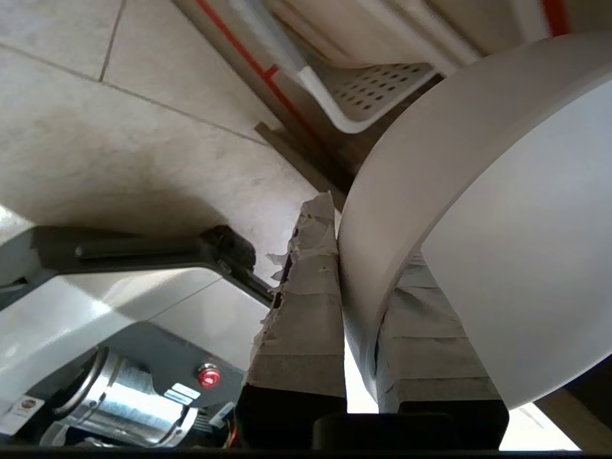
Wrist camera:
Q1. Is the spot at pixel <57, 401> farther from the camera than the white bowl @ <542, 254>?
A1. yes

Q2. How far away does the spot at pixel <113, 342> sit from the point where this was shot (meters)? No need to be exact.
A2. 0.45 m

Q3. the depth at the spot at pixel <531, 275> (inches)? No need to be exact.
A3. 6 in

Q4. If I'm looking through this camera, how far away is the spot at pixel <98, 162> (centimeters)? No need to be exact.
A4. 60 cm

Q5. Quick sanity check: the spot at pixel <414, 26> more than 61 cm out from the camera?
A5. no

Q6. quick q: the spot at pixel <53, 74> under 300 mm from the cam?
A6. no

